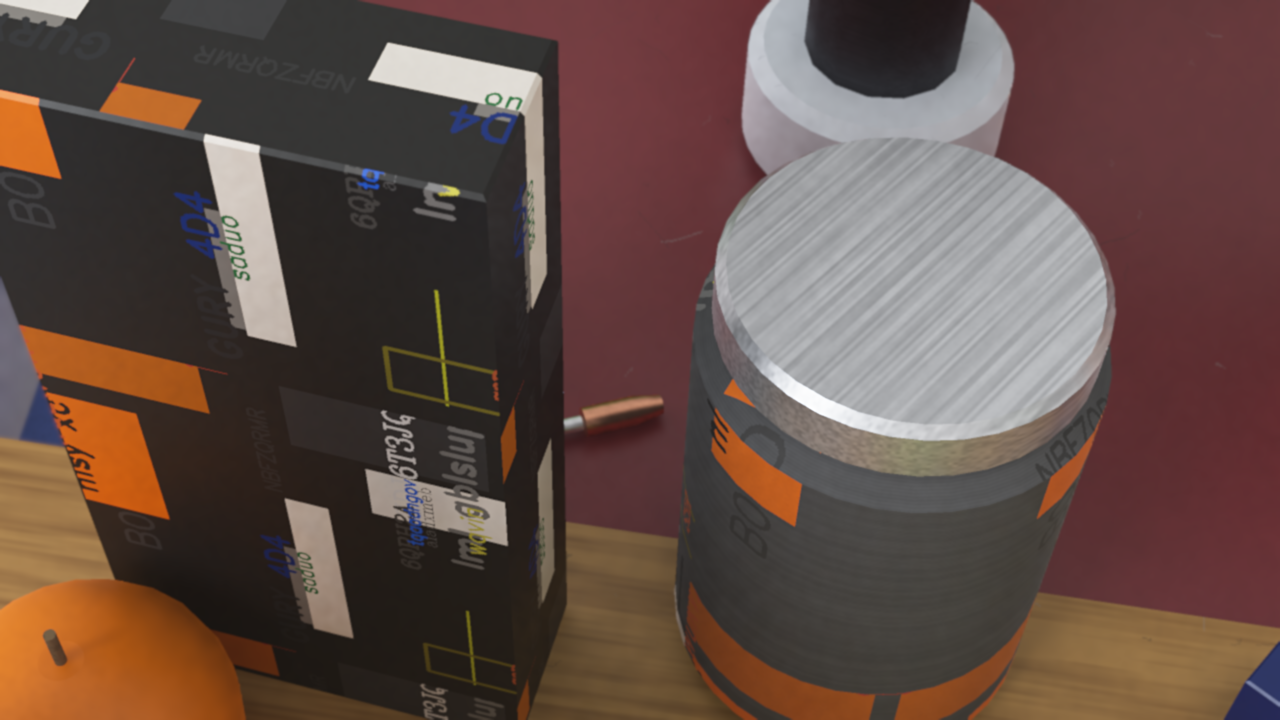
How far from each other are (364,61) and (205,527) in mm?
126

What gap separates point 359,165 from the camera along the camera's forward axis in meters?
0.28

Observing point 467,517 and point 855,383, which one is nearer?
point 855,383

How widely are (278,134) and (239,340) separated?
0.171ft

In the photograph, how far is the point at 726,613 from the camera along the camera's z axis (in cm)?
39.5

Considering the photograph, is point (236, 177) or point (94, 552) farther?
point (94, 552)

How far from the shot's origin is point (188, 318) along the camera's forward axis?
32.6 centimetres

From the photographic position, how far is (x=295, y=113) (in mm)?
291

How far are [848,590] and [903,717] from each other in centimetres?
5.4

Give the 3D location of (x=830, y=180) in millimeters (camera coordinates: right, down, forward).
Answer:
(37, -35, 362)

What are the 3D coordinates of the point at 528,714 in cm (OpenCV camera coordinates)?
(-2.6, 8.1, 42.4)

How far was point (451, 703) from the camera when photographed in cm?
41.5

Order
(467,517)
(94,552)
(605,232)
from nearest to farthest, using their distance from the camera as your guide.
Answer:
(467,517), (94,552), (605,232)

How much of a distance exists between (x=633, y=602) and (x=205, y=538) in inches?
4.29

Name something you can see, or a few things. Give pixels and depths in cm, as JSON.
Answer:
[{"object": "jar", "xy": [884, 430], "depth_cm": 32.6}]

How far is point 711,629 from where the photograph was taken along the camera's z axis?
1.335 ft

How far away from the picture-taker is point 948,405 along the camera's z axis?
1.077 ft

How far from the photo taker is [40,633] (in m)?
0.37
